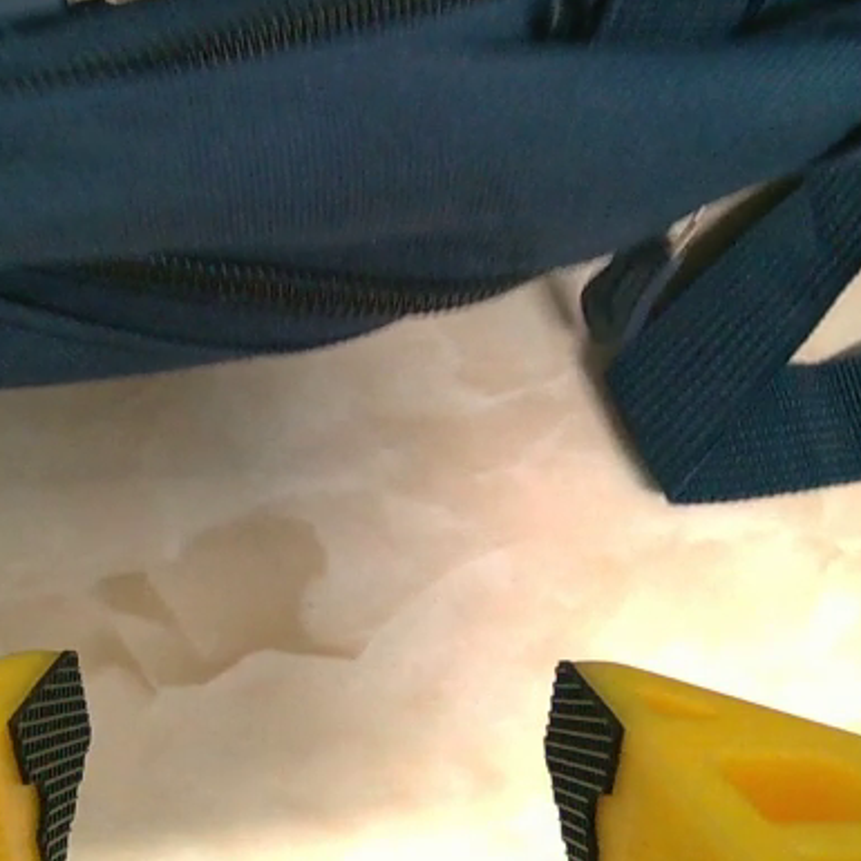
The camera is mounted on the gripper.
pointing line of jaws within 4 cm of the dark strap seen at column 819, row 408 no
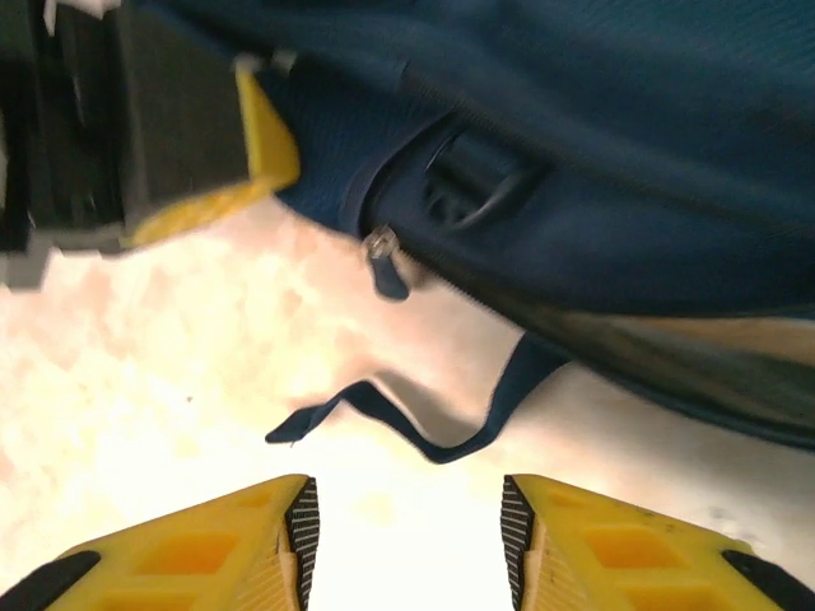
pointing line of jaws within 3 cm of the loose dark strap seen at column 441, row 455 no
